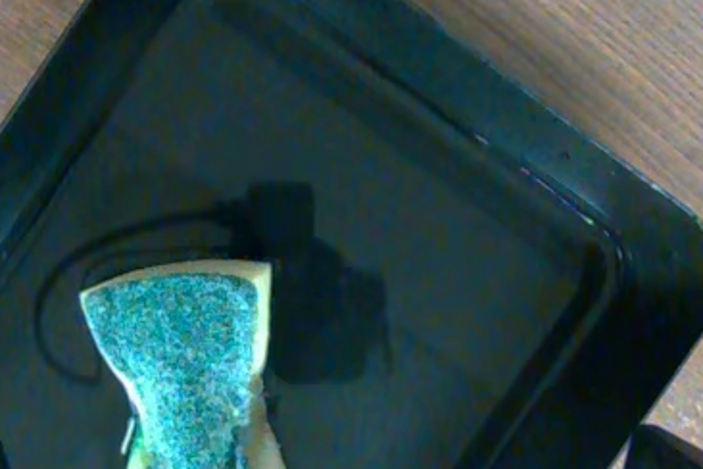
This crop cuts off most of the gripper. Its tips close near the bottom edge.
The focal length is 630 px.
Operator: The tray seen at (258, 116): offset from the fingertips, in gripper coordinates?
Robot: left: 0.020 m, up: 0.021 m and forward: 0.129 m
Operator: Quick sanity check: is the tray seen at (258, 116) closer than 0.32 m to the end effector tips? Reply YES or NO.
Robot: YES
